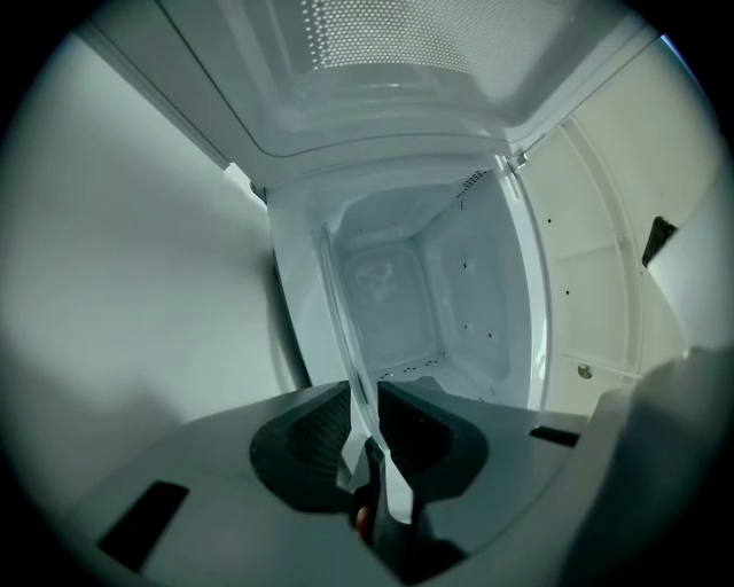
From the viewpoint of this photo, point x=461, y=257 is 24.8 centimeters away.
The direct distance between point x=461, y=257 and point x=431, y=140 works out to 19.6 centimeters.
Relative to the camera, point x=415, y=408 sits at a depth of 6.7 centimeters.
From where the picture was taken, point x=279, y=181 is about 9.9 centimeters away.
Measured point to point, point x=401, y=139 and point x=336, y=135 are 4.2 centimeters apart.
